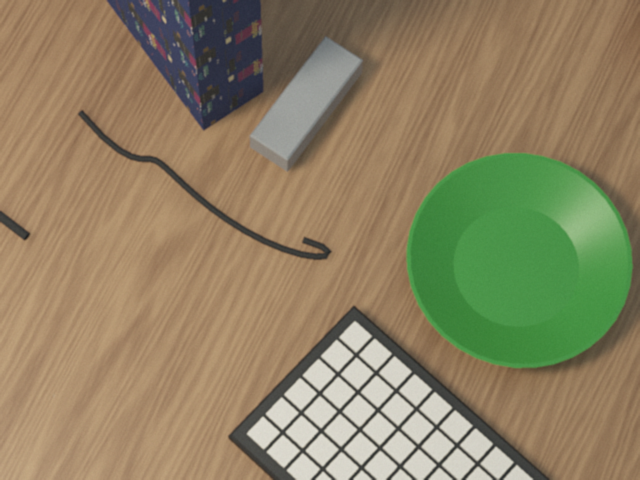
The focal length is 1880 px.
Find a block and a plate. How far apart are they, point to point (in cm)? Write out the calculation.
Block: pixel (306, 103), depth ≈ 138.0 cm
Plate: pixel (519, 260), depth ≈ 136.7 cm
Gap in the image plane ≈ 19.3 cm
Depth gap = 138.0 − 136.7 = 1.3 cm
Total distance = √(gap in the image plane² + depth gap²) = √(19.3² + 1.3²) = 19.3 cm
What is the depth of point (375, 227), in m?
1.38
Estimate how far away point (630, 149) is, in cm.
140.0
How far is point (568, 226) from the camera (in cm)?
137.4
